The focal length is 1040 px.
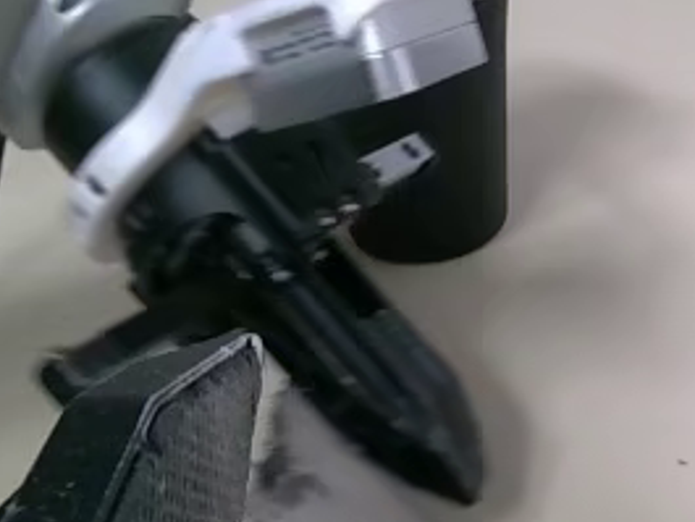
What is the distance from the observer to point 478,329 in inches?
12.88

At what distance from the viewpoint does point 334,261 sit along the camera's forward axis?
273 mm

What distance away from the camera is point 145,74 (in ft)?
0.846

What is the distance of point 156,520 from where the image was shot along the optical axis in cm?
7.4

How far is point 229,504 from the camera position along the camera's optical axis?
0.306 feet

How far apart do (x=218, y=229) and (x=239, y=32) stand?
0.052 m

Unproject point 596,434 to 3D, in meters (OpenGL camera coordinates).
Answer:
(0.069, -0.048, -0.278)

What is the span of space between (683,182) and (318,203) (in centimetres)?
17.9

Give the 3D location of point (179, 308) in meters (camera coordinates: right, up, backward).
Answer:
(-0.040, -0.012, -0.256)

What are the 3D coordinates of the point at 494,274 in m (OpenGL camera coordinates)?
(0.051, -0.005, -0.353)

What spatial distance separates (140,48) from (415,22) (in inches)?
3.12

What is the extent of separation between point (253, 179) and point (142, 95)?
0.106ft

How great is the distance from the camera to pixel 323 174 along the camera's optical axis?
0.272m

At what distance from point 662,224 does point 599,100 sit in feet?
0.350

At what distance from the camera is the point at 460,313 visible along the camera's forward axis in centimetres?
33.6

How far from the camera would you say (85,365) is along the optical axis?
0.244 metres

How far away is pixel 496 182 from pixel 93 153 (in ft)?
0.522

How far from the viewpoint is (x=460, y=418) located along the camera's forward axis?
0.861 feet
